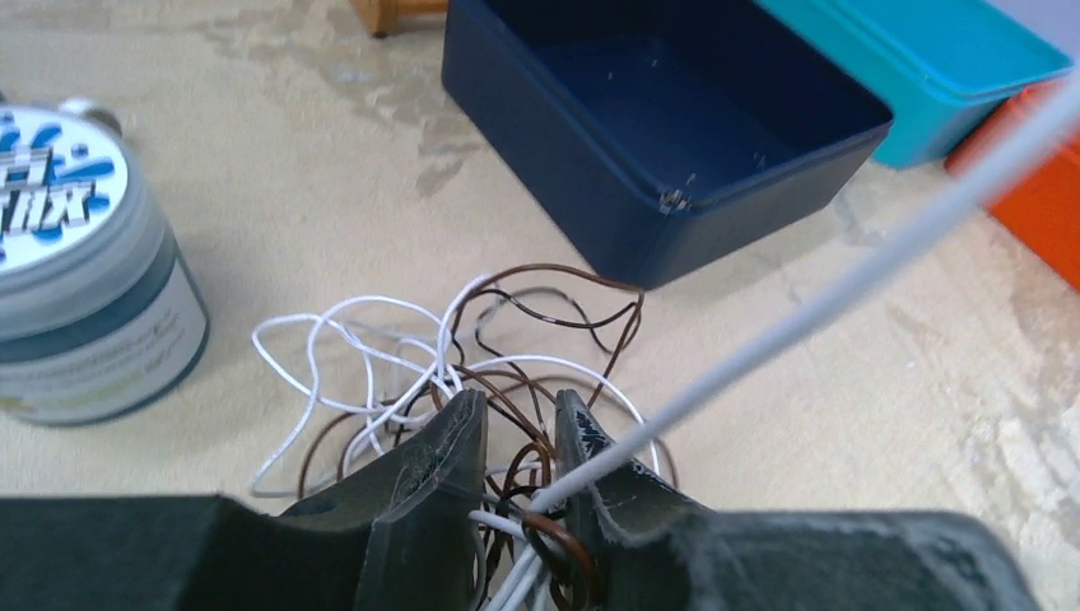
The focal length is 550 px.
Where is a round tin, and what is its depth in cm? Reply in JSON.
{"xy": [102, 308], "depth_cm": 13.9}
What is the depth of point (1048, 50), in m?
0.413
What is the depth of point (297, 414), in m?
0.187
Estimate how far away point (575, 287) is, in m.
0.247
